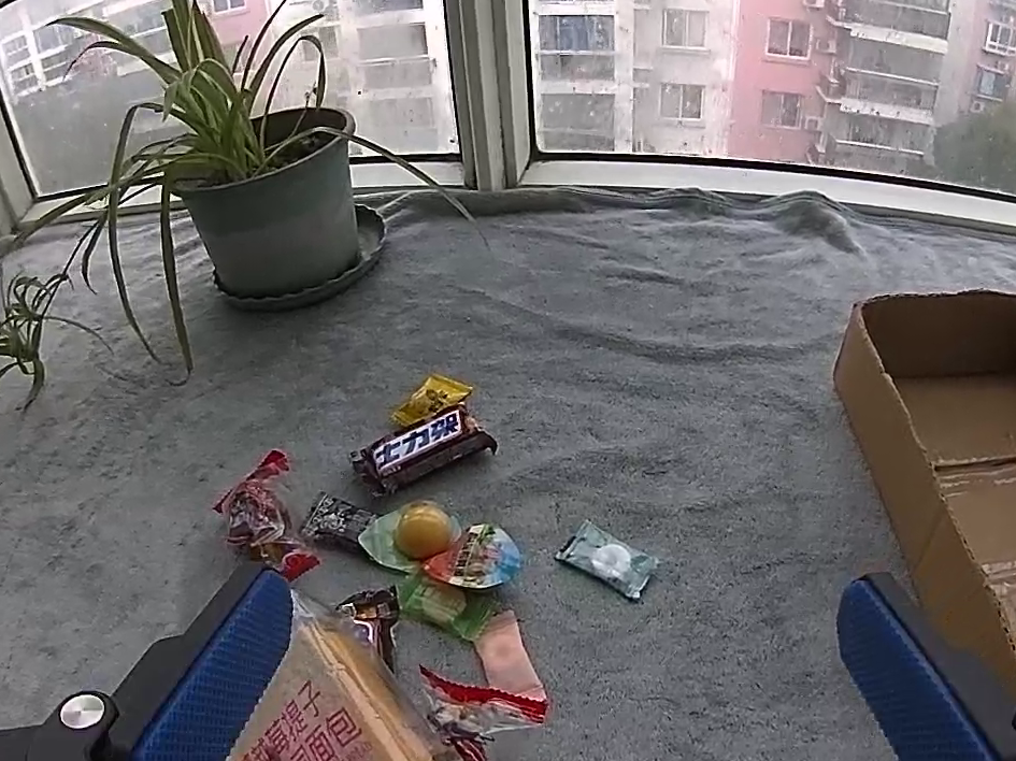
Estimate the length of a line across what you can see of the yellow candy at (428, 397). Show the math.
True size ≈ 5.2 cm
Endpoints: (390, 412), (467, 383)
Size in pixels = √((467 − 390)² + (412 − 383)²) = 82 px
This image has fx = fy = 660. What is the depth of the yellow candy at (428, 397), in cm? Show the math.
Distance from the camera = focal length × true size ÷ size in pixels = 660 × 5.2 ÷ 82 = 41.9 cm
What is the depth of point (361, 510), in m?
0.336
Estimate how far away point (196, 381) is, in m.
0.427
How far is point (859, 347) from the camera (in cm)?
34.5
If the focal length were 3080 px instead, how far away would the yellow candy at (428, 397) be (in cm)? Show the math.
Distance from the camera = focal length × true size ÷ size in pixels = 3080 × 5.2 ÷ 82 = 195.3 cm
